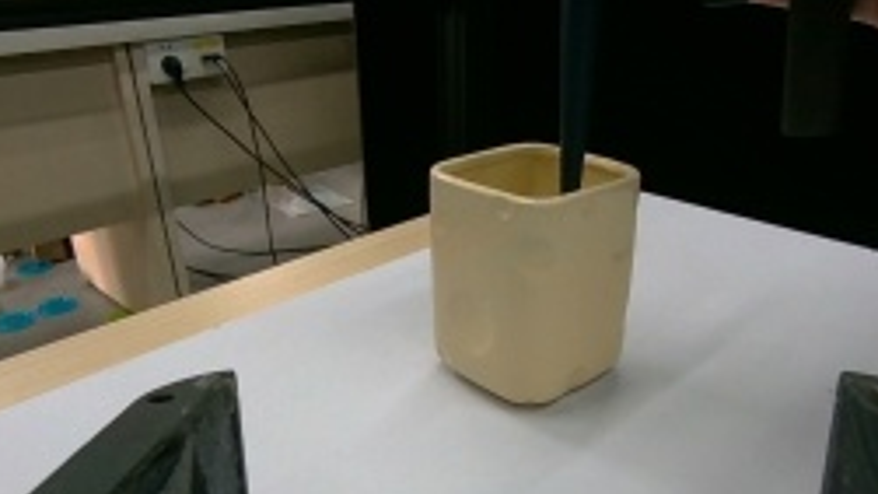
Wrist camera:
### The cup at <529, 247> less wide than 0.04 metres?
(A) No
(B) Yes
(A) No

